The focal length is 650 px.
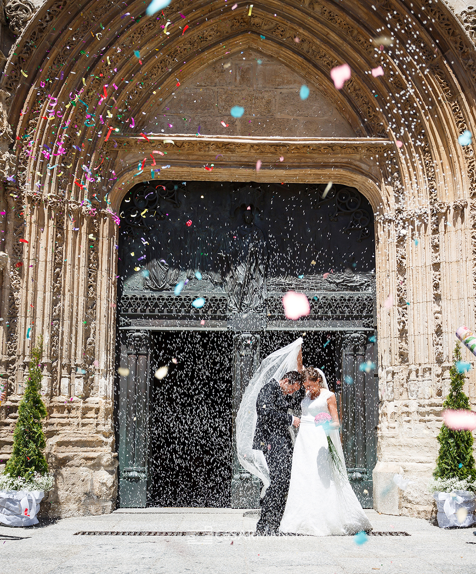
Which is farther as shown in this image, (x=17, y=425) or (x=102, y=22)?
(x=102, y=22)

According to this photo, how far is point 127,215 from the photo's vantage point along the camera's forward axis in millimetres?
9742

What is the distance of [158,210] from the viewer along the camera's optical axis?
977 centimetres

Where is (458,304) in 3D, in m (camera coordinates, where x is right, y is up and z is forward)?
(2.90, -0.23, 8.59)

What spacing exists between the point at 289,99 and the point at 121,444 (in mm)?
5580

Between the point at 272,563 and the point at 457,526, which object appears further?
the point at 457,526

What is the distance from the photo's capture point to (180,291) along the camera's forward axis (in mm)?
9562

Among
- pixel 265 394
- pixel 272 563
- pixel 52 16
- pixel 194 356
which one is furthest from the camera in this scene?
pixel 194 356

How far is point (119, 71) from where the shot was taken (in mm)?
9086

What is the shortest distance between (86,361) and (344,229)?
423cm

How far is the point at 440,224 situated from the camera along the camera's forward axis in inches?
351

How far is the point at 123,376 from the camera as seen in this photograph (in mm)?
9312

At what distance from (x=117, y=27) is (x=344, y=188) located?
3992 millimetres

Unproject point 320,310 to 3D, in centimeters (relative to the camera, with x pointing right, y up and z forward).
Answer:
(122, -34, 959)

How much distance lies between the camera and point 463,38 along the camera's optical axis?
27.9 ft

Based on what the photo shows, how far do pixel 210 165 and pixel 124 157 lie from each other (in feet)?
4.06

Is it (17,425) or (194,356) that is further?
(194,356)

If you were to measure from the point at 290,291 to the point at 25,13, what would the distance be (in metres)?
5.14

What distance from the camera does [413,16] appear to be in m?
8.78

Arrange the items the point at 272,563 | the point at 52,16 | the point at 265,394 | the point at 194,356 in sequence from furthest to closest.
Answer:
the point at 194,356
the point at 52,16
the point at 265,394
the point at 272,563

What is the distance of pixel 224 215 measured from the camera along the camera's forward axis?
9.84 metres

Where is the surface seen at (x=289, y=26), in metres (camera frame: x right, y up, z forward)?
(0.75, 3.81, 9.52)

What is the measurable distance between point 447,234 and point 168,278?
398cm
